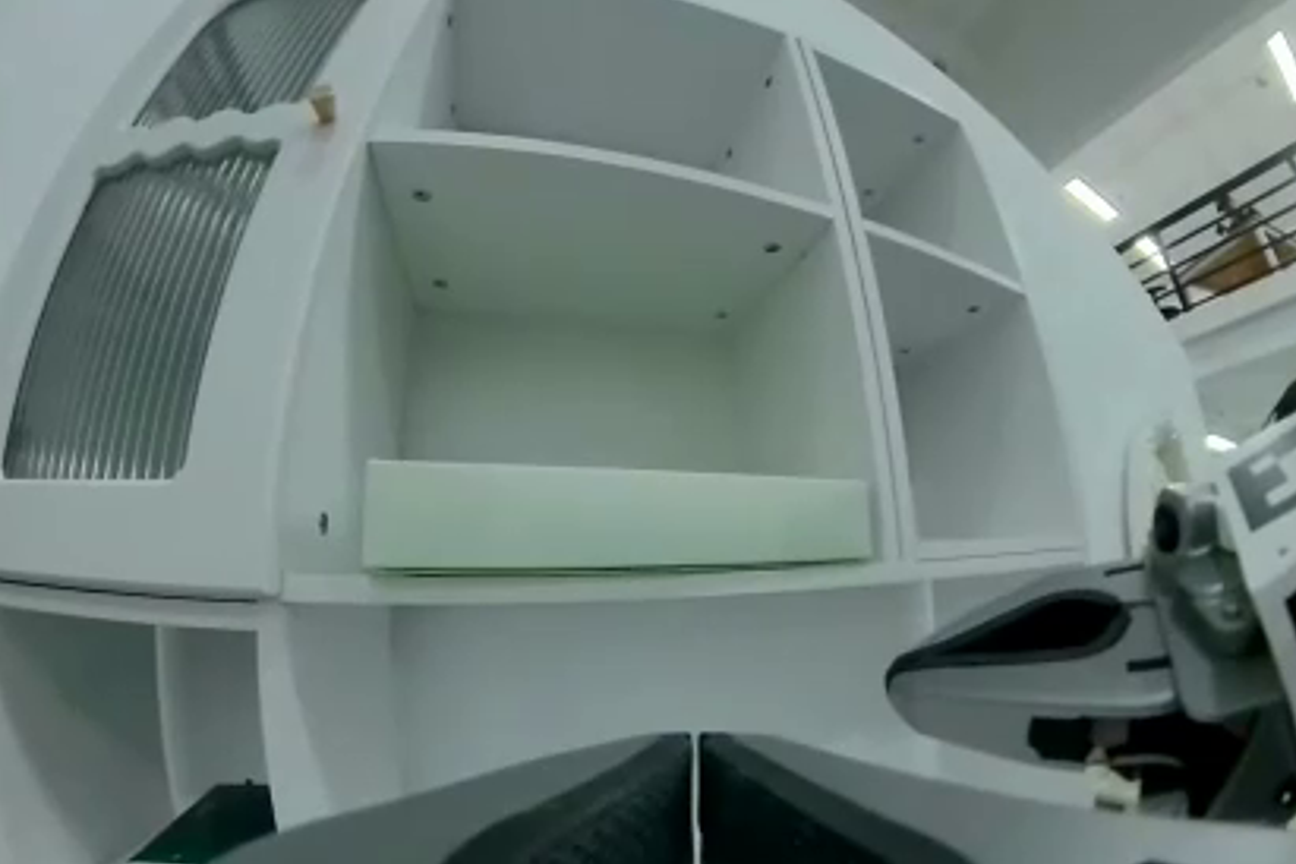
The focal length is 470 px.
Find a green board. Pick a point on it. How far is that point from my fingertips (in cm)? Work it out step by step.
Where the fingertips would meet: at (718, 711), depth ≈ 11.0 cm
Green board: at (619, 515), depth ≈ 26.2 cm
Ahead = object depth − fingertip depth = 26.2 − 11.0 = 15.2 cm
Right of the fingertips ≈ -4.5 cm
Down from the fingertips ≈ -4.1 cm
Total distance = √(ahead² + right² + down²) = √(15.2² + (-4.5)² + (-4.1)²) = 16.4 cm
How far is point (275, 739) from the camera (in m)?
0.193
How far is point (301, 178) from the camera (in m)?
0.228
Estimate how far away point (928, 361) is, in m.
0.632
